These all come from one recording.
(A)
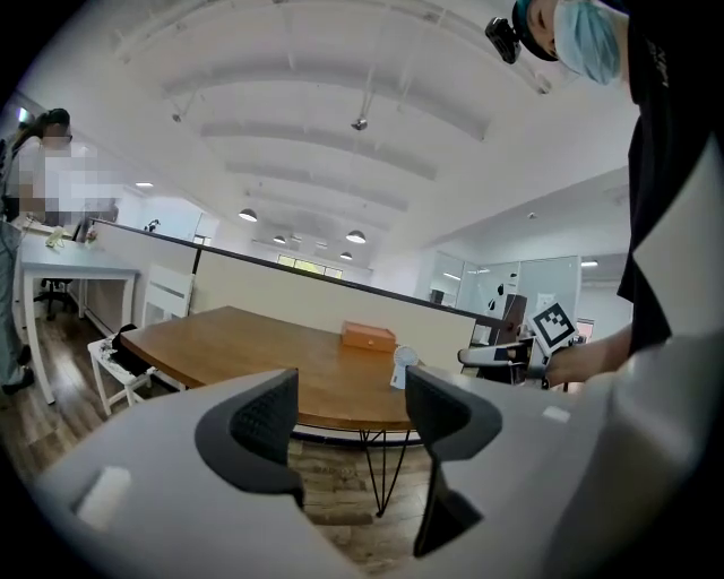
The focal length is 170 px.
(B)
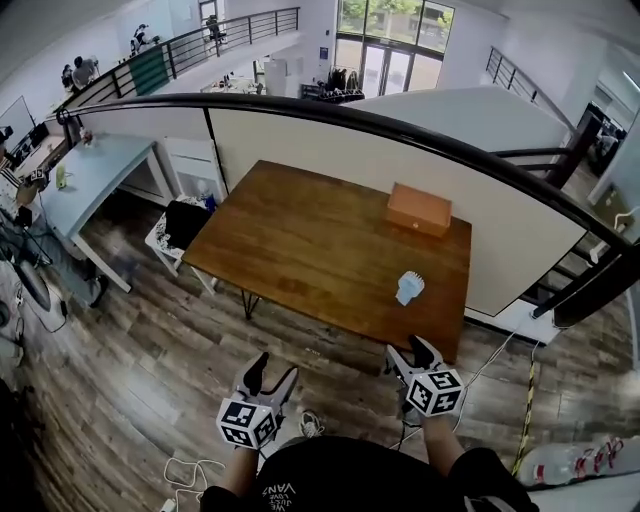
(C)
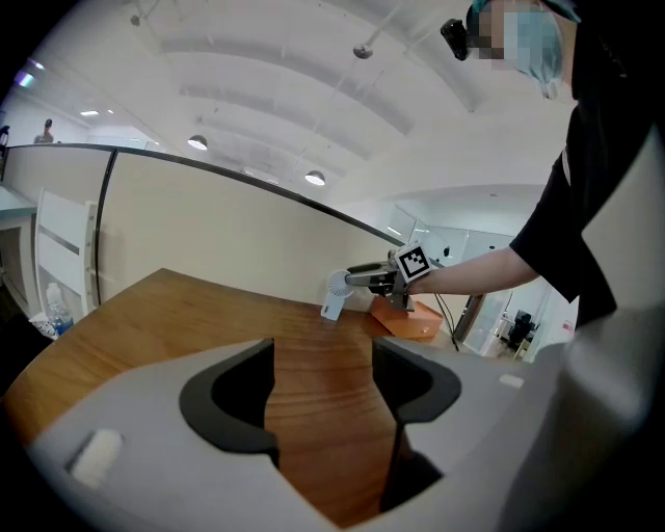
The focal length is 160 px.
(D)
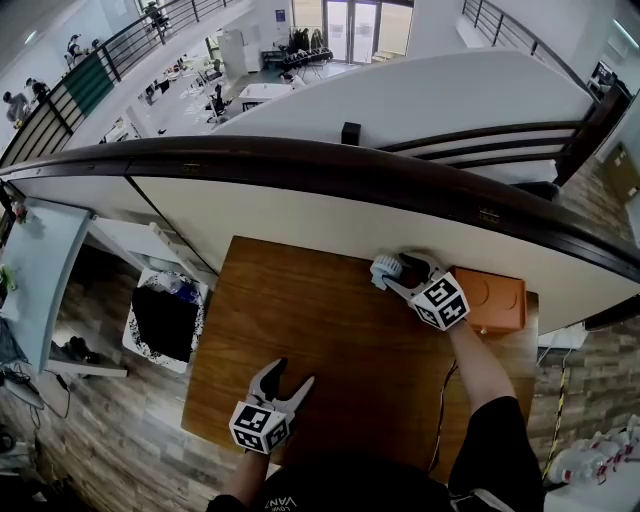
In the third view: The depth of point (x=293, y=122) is 302.3 cm.
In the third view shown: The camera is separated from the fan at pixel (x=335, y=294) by 38.7 cm.
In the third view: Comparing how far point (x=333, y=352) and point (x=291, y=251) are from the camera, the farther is point (x=291, y=251).
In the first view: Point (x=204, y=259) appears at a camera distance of 75.2 cm.
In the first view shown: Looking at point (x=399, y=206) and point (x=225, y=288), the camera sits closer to point (x=225, y=288).
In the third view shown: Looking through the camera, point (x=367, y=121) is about 260.9 cm away.
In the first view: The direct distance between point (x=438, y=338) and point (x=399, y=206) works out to 432.8 cm.
